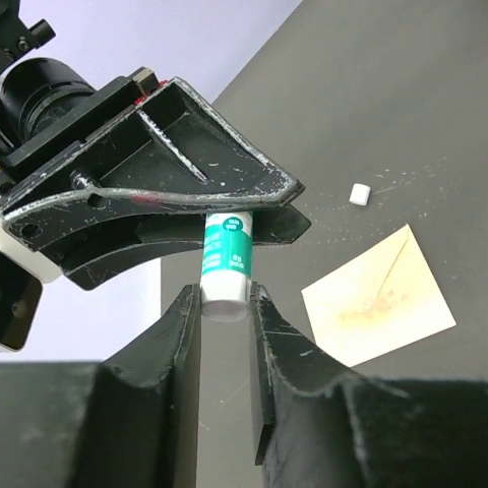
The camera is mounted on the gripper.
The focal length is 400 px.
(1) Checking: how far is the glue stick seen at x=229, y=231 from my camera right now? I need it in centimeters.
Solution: 15.3cm or so.
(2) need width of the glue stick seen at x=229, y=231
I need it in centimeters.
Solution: It measures about 1.8cm.
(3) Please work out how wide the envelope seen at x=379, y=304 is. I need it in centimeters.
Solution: About 10.8cm across.
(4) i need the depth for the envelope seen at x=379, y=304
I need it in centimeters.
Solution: The camera is 42.5cm from the envelope seen at x=379, y=304.
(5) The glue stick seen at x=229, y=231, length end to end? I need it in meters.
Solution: About 0.042m, I think.
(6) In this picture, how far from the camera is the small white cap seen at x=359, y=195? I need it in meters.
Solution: 0.465m from the camera.
